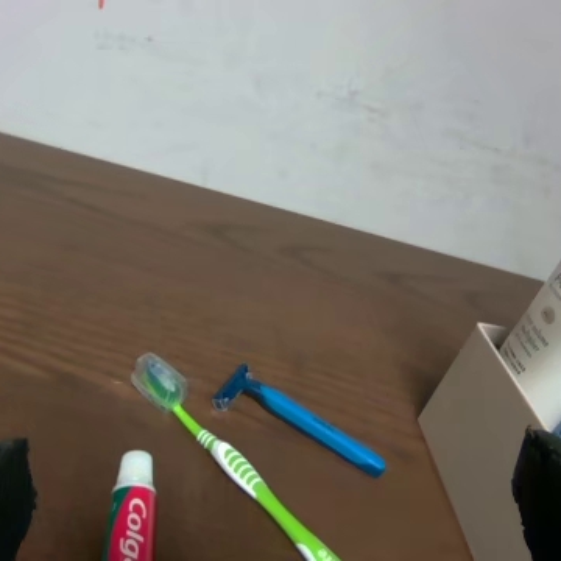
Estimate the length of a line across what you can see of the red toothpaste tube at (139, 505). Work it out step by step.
Physical span ≈ 1.9 cm
Edges: (113, 505), (155, 506)
Apparent span = √((155 - 113)² + (506 - 505)²) = 42 px
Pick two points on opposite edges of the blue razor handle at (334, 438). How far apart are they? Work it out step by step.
Physical span ≈ 10.1 cm
Edges: (248, 383), (384, 471)
Apparent span = √((384 - 248)² + (471 - 383)²) = 162 px
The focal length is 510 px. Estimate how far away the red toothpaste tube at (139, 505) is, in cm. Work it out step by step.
Distance from the camera = focal length × physical span / apparent span = 510 × 1.9 / 42 = 23.1 cm
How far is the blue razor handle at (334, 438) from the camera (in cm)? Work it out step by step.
Distance from the camera = focal length × physical span / apparent span = 510 × 10.1 / 162 = 31.8 cm
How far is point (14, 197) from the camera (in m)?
0.479
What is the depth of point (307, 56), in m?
0.530
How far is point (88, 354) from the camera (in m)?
0.338
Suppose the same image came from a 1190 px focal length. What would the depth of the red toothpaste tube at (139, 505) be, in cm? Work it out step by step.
Distance from the camera = focal length × physical span / apparent span = 1190 × 1.9 / 42 = 53.8 cm
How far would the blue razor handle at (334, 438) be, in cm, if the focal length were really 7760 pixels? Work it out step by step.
Distance from the camera = focal length × physical span / apparent span = 7760 × 10.1 / 162 = 483.8 cm
